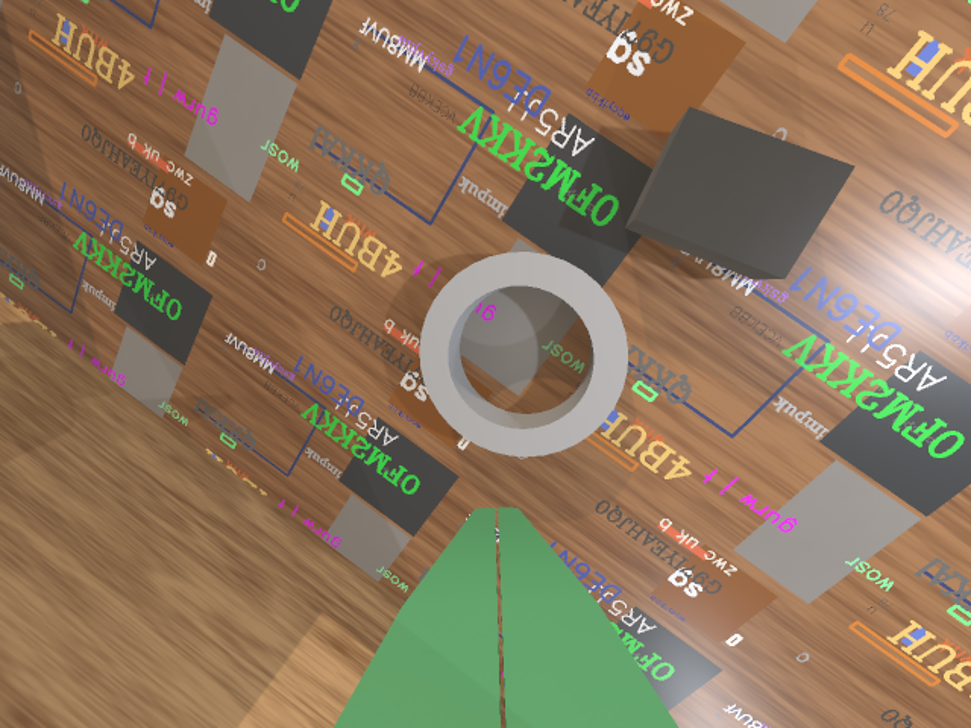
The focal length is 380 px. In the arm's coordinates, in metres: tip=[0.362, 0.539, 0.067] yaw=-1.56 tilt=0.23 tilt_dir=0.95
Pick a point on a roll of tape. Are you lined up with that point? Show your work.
Roll of tape: at (502, 422)
Going straight down, the gripper lands at: (534, 384)
Offset right in the image ≈ -0.016 m
Offset up in the image ≈ -0.017 m
Image right, in the arm's axes = (cos(yaw), sin(yaw)) = (cos(-1.56), sin(-1.56)) = (0.011, -1.000)
Image up, in the arm's axes = (-sin(yaw), cos(yaw)) = (1.000, 0.011)
Move = offset right × image right + offset up × image up = -0.016 × (0.011, -1.000) + (-0.017) × (1.000, 0.011) = (-0.017, 0.016) m
Goal = tip + move = (0.362, 0.539) + (-0.017, 0.016) = (0.345, 0.555) m
Distance to move = √((-0.017)² + 0.016²) = 0.023 m
Lined up (within 0.02 m)? 0.023 ≥ 0.02, so no
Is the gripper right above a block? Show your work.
Block: at (736, 196)
Going straight down, the gripper lands at: (534, 384)
Offset right in the image ≈ 0.088 m
Offset up in the image ≈ 0.090 m
Image right, in the arm's axes = (cos(yaw), sin(yaw)) = (cos(-1.56), sin(-1.56)) = (0.011, -1.000)
Image up, in the arm's axes = (-sin(yaw), cos(yaw)) = (1.000, 0.011)
Move = offset right × image right + offset up × image up = 0.088 × (0.011, -1.000) + 0.090 × (1.000, 0.011) = (0.091, -0.087) m
Goal = tip + move = (0.362, 0.539) + (0.091, -0.087) = (0.453, 0.452) m
Distance to move = √(0.091² + (-0.087)²) = 0.126 m
Lined up (within 0.02 m)? 0.126 ≥ 0.02, so no
